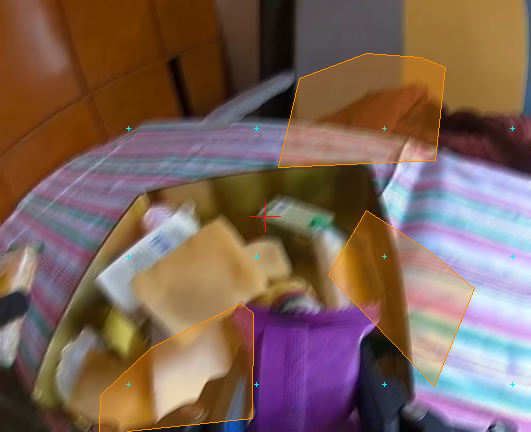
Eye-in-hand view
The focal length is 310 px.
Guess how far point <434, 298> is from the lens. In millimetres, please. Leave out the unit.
219
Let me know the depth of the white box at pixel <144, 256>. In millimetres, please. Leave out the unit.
238
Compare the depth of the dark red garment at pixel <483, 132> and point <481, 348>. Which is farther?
dark red garment at pixel <483, 132>
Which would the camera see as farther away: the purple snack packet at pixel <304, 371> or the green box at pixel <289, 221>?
green box
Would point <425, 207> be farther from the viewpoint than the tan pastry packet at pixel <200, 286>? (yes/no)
yes
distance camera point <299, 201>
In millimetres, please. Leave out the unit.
344
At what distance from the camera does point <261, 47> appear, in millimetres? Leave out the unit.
1107
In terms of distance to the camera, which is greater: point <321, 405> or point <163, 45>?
point <163, 45>
